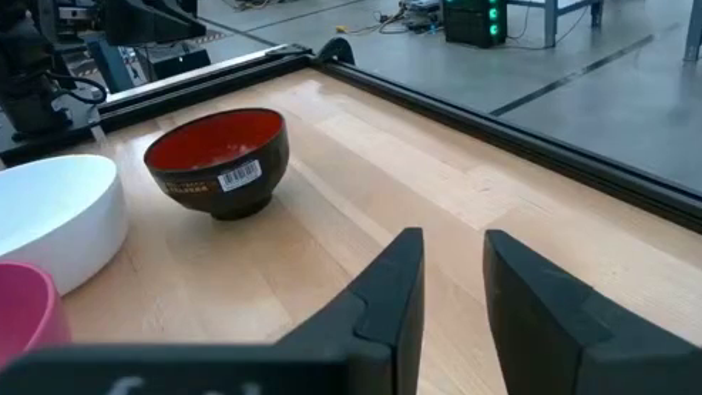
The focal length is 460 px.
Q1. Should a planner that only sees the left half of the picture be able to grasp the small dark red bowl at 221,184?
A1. Yes.

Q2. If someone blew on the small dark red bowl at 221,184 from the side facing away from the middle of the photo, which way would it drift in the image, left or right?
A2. Right.

